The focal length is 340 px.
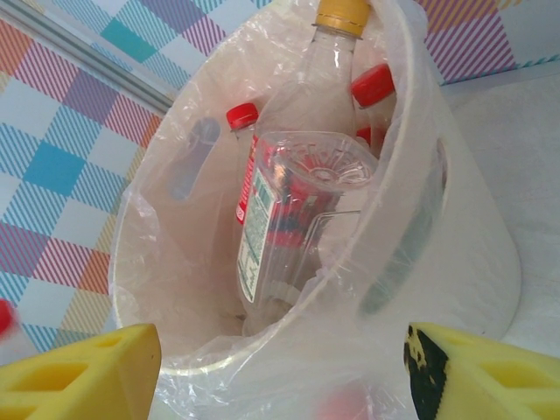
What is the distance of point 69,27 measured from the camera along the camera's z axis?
0.665 metres

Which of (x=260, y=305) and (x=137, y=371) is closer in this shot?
(x=137, y=371)

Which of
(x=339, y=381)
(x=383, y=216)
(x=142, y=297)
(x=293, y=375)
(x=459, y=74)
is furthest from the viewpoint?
(x=459, y=74)

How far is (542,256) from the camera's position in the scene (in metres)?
0.330

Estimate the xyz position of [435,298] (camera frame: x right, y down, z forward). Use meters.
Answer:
(0.087, 0.048, 0.187)

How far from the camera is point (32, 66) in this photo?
26.26 inches

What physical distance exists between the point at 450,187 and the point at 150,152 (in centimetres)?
25.3

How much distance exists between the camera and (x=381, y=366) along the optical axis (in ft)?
0.590

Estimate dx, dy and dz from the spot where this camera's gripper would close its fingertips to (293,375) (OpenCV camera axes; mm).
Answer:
(6, 38, 60)

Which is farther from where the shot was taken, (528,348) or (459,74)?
(459,74)

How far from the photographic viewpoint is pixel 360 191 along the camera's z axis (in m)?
0.145

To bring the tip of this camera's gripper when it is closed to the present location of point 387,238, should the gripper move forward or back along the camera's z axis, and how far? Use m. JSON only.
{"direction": "forward", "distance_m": 0.040}

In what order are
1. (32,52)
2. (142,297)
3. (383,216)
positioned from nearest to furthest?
(383,216)
(142,297)
(32,52)

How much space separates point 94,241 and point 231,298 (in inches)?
22.52

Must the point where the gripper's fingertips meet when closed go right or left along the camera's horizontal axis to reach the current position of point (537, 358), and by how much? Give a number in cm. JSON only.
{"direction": "right", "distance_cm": 5.1}

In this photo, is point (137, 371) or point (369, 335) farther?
point (369, 335)

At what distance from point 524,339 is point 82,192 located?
785 mm

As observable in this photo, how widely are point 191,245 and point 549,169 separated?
0.371 meters

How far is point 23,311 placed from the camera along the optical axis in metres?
0.668

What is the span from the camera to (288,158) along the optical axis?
0.525ft

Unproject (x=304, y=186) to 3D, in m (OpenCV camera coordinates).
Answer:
(0.012, -0.010, 0.148)

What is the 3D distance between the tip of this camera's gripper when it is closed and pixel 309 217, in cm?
6.7

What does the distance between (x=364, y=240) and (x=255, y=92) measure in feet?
0.751

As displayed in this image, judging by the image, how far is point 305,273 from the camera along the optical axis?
16.1 centimetres

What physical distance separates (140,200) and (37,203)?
0.522 metres

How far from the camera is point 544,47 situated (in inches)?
15.57

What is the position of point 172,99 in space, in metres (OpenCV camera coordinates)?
(-0.248, -0.270, 0.826)
